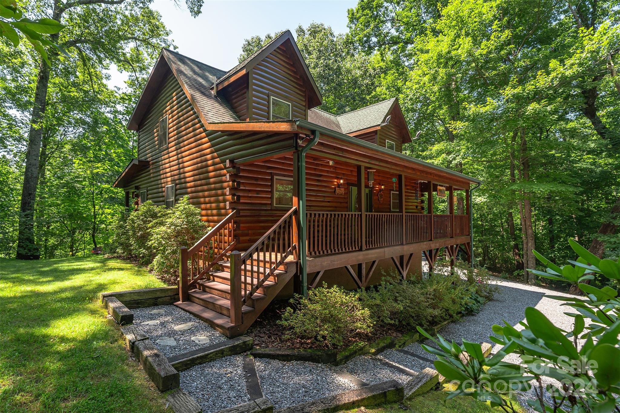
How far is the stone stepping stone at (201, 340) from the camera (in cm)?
473.4
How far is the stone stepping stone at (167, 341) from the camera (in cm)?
460.2
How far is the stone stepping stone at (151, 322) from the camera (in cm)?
533.8
